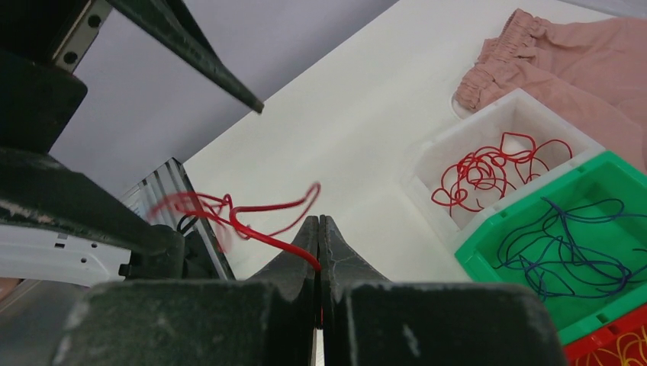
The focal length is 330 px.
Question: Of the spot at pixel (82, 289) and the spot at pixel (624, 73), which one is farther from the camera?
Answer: the spot at pixel (82, 289)

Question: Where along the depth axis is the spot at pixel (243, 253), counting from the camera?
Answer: 0.512 m

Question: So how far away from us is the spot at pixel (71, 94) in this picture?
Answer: 0.153 m

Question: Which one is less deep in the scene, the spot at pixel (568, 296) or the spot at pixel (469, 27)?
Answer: the spot at pixel (568, 296)

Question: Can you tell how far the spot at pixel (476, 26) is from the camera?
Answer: 0.586 m

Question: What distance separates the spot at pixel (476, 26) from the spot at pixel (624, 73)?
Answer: 0.241 m

